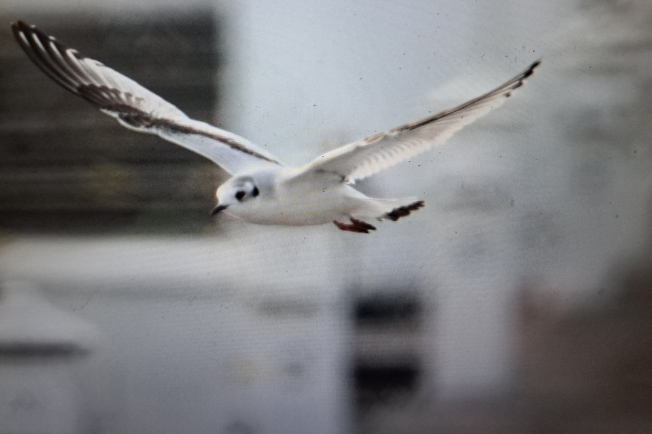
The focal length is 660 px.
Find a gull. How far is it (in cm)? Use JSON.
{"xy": [247, 159], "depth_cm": 82.1}
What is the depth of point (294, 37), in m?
0.808
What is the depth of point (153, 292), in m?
0.863
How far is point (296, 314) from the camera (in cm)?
86.2
